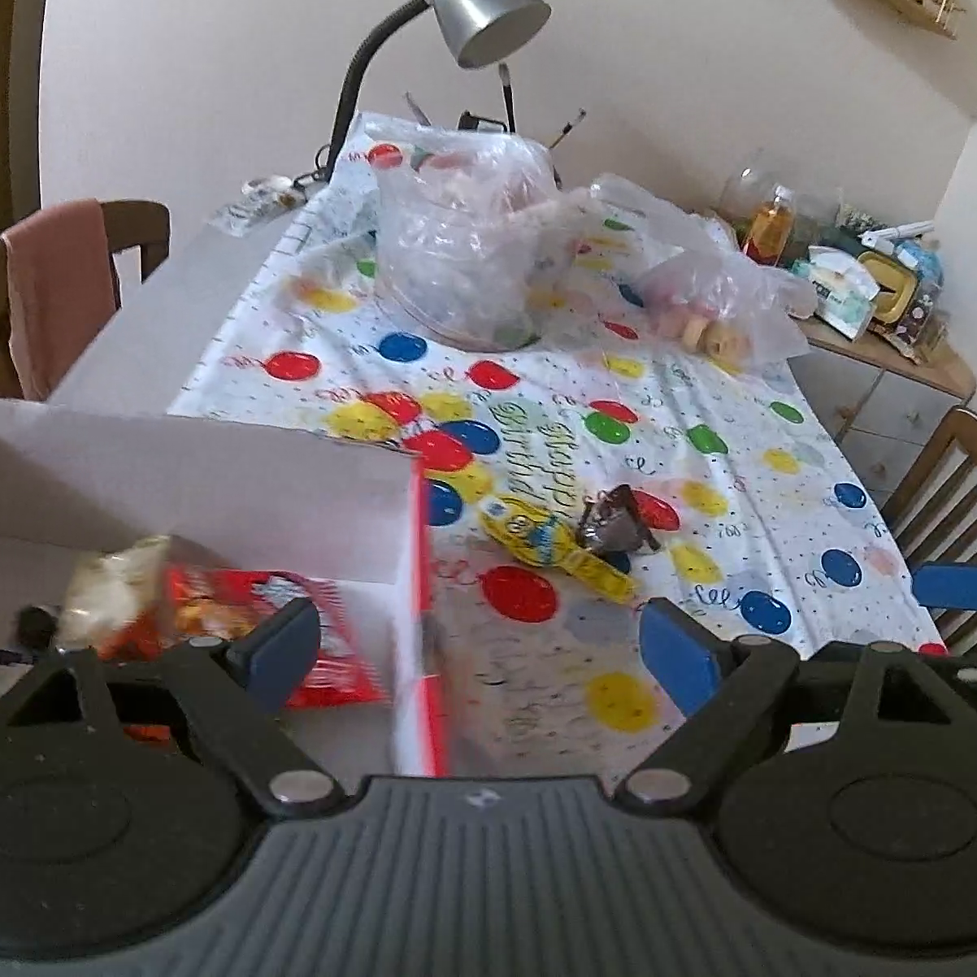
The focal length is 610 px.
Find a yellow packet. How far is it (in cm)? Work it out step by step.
Position in the image: (535, 535)
Endpoints: (480, 508), (638, 587)
Size in pixels = √((638 − 480)² + (587 − 508)²) = 177 px
Physical size ≈ 12.1 cm
Depth = focal length × physical size ÷ size in pixels = 610 × 12.1 ÷ 177 = 41.7 cm
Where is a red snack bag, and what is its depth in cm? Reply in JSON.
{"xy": [223, 604], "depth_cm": 26.3}
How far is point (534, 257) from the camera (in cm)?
53.0
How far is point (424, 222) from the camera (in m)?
0.523
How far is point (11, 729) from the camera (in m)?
0.057
